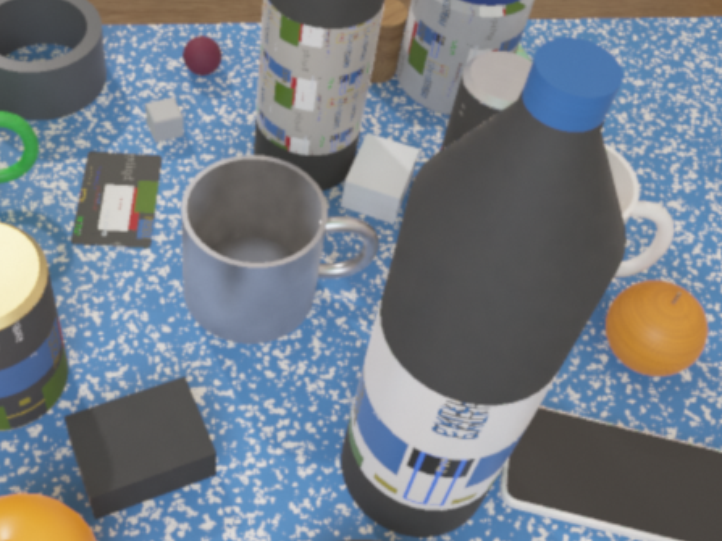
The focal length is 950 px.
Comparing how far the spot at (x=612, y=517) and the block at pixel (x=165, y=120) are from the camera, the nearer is the spot at (x=612, y=517).
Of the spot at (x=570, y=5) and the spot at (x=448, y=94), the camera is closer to the spot at (x=448, y=94).
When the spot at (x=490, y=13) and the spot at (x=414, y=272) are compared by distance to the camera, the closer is the spot at (x=414, y=272).
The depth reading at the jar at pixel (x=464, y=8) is 66.8 centimetres.
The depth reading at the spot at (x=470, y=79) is 58.0 centimetres.
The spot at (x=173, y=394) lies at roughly 54.1 centimetres from the camera.
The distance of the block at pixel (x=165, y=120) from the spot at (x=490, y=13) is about 24.4 centimetres.
